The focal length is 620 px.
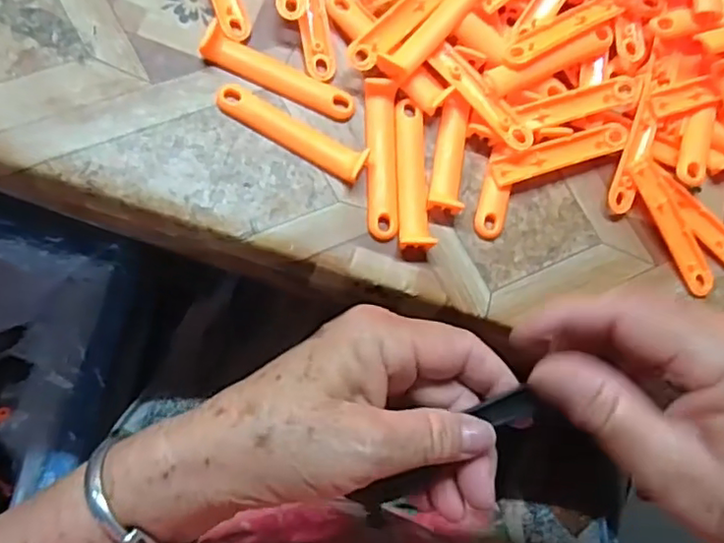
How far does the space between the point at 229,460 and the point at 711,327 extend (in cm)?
17.7

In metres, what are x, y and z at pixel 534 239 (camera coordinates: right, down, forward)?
(0.086, -0.016, 0.308)

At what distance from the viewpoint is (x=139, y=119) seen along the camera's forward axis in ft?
0.935

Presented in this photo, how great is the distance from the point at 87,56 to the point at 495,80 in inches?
7.61

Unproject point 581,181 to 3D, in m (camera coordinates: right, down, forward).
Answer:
(0.114, -0.047, 0.319)

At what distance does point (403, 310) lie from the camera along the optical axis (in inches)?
12.03

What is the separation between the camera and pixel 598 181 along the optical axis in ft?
1.047

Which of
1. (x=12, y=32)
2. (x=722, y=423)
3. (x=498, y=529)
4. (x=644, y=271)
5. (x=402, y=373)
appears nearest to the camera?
(x=722, y=423)

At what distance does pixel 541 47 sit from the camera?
0.998 feet

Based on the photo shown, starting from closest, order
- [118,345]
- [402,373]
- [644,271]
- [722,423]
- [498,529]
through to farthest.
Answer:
[722,423]
[402,373]
[644,271]
[498,529]
[118,345]

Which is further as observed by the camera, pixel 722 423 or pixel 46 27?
pixel 46 27

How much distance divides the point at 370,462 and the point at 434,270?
4.18 inches

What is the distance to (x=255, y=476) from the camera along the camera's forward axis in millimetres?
218

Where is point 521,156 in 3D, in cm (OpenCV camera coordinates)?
(7.9, -5.7, 30.4)

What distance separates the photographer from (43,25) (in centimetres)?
28.4

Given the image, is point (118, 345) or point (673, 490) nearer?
point (673, 490)

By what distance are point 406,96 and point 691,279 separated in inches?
6.79

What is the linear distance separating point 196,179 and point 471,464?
0.575 ft

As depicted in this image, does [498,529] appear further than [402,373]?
Yes

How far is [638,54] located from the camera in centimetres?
32.4

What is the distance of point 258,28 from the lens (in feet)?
0.995

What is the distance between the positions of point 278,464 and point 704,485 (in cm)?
14.6

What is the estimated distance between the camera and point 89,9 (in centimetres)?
28.9
